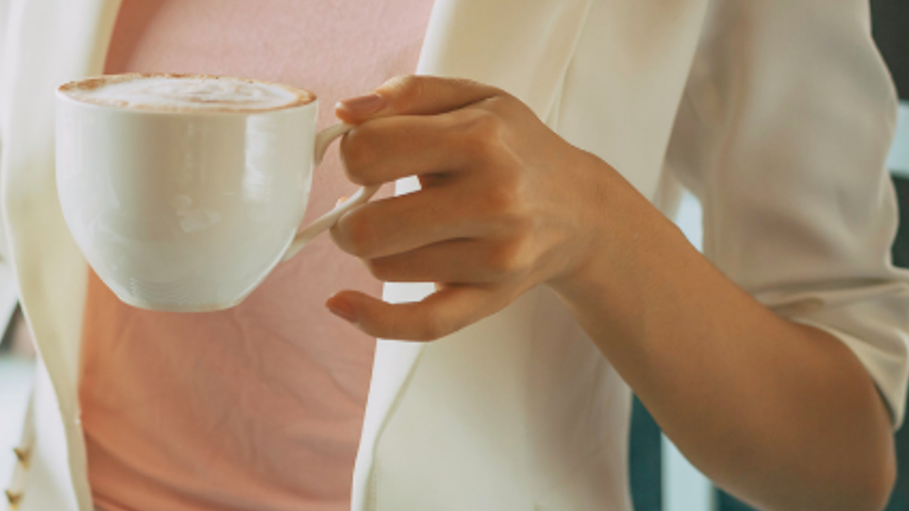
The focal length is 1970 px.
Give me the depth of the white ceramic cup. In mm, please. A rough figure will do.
662

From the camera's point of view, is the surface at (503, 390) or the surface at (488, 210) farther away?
surface at (503, 390)

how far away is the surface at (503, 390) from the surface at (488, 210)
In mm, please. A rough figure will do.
231

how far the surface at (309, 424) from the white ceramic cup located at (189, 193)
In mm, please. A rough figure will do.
297

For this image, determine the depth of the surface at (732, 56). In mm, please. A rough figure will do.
871

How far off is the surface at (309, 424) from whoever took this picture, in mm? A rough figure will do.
944

